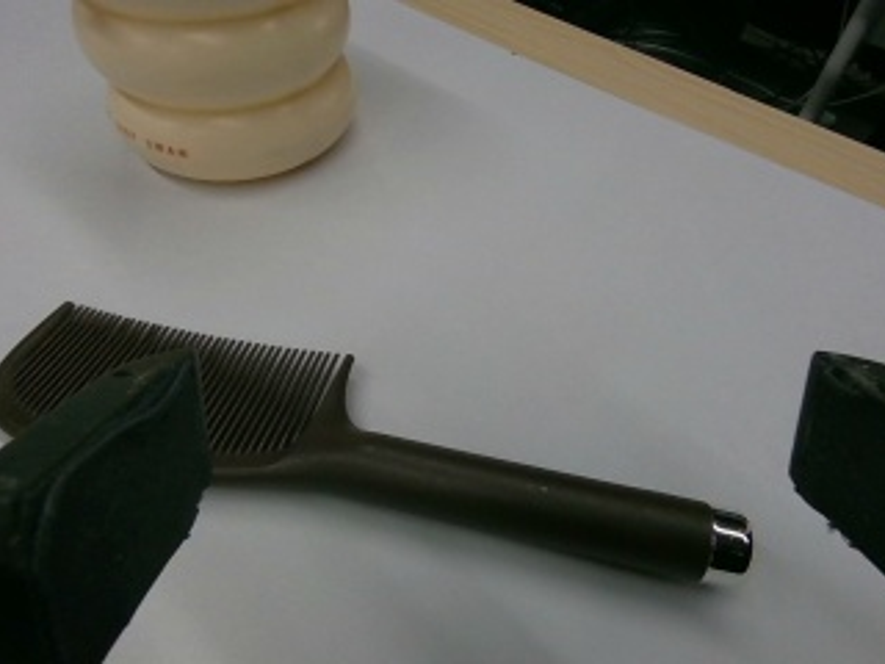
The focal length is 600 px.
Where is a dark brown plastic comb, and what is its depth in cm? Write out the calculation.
Position in the image: (286, 435)
Edges: (9, 357), (738, 516)
Size in pixels = √((738 − 9)² + (516 − 357)²) = 746 px
Actual size ≈ 21.2 cm
Distance from the camera = focal length × actual size / size in pixels = 600 × 21.2 / 746 = 17.1 cm
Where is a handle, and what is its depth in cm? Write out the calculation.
Position in the image: (656, 532)
Edges: (308, 455), (748, 553)
Size in pixels = √((748 − 308)² + (553 − 455)²) = 451 px
Actual size ≈ 10.8 cm
Distance from the camera = focal length × actual size / size in pixels = 600 × 10.8 / 451 = 14.4 cm
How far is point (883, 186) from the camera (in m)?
0.300
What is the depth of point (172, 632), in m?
0.140
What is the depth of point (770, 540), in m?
0.159
